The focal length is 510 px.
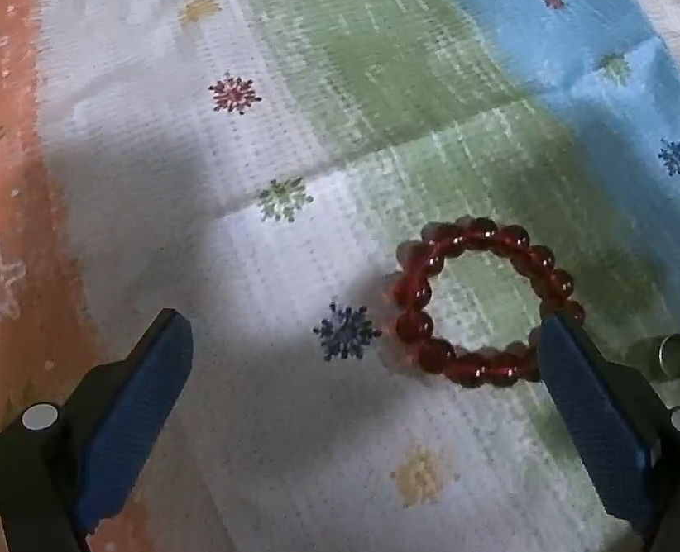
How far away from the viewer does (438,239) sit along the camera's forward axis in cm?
19.5

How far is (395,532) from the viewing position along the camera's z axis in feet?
0.52

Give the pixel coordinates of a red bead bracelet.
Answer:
(481, 300)

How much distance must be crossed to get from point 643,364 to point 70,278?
9.26 inches

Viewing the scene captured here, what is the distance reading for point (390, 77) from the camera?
0.22 m

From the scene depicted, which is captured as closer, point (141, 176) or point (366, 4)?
point (141, 176)

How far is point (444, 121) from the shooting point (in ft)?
0.71

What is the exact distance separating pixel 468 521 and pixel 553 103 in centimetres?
19.2

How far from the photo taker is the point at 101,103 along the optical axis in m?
0.21

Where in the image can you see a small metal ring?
(668, 355)

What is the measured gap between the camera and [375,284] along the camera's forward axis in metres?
0.19

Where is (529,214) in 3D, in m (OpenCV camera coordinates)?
(0.080, -0.025, 0.205)

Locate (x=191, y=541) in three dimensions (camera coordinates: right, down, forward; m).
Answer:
(-0.051, 0.093, 0.153)

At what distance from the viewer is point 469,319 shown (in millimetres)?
188

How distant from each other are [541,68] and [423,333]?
154 mm

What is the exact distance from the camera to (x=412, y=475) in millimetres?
167

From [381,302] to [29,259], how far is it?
0.475ft

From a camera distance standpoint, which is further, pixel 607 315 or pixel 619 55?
pixel 619 55
